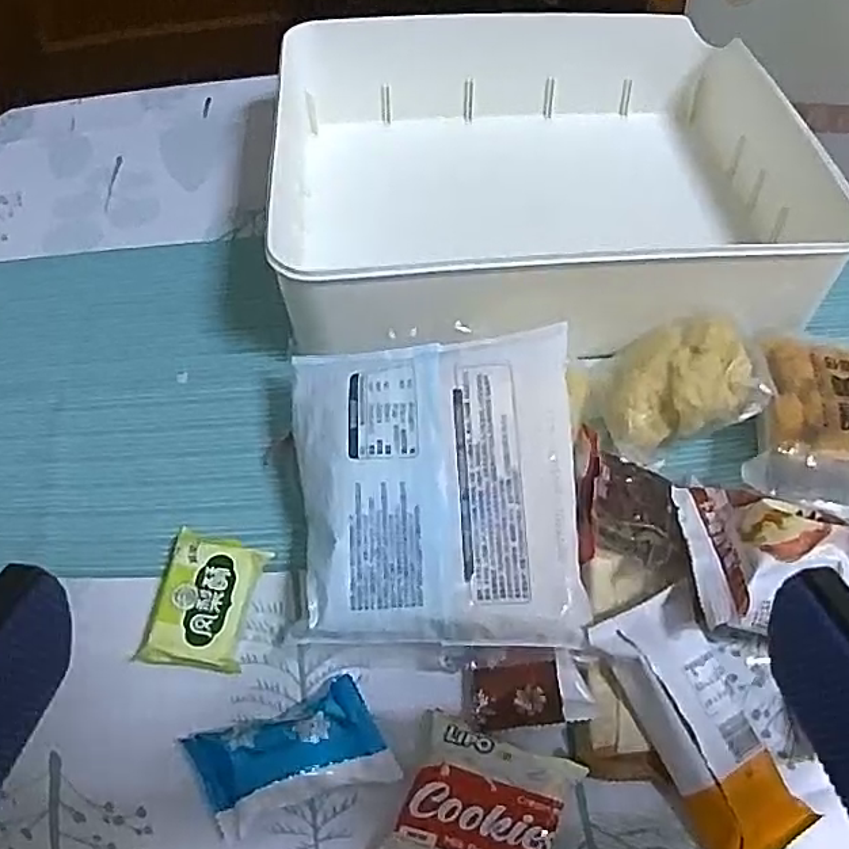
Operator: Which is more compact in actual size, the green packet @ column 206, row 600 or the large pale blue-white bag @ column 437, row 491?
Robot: green packet
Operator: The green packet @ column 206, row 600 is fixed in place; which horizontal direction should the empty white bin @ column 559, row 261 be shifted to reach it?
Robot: left
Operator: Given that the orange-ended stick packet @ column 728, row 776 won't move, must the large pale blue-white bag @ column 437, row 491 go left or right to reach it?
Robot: right
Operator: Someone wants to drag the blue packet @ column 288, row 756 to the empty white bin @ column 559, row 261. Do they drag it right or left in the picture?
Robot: right
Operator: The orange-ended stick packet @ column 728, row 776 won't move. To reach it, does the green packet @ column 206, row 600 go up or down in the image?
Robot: down
